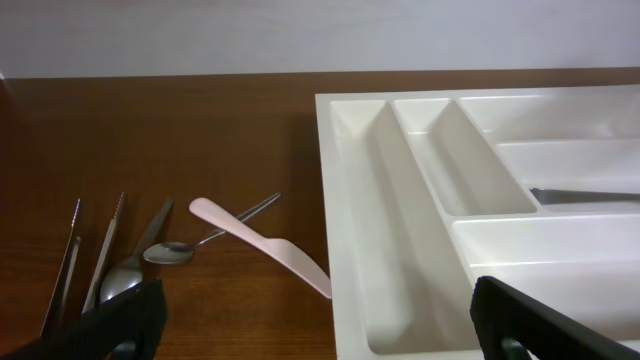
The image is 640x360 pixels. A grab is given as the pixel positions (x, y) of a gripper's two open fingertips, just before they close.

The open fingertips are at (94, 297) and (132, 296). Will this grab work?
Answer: Yes

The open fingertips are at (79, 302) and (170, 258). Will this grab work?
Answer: No

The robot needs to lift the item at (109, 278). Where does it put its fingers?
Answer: [[84, 281], [170, 277]]

